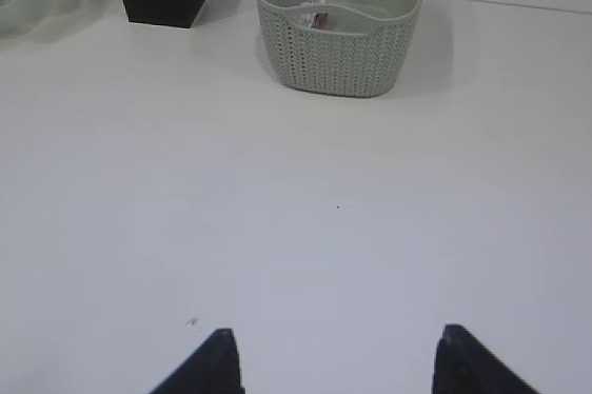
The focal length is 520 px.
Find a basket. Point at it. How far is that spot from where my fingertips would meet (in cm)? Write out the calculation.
Where the fingertips would meet: at (334, 341), depth ≈ 12.1 cm
Basket: at (354, 57), depth ≈ 47.6 cm
Forward = object depth - fingertip depth = 47.6 - 12.1 = 35.5 cm
Right of the fingertips ≈ 1.5 cm
Down from the fingertips ≈ -18.7 cm
Straight-line distance = sqrt(forward^2 + right^2 + down^2) = sqrt(35.5^2 + 1.5^2 + (-18.7)^2) = 40.2 cm
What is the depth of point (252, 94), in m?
0.518
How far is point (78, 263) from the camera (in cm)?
38.5
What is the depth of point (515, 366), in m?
0.350
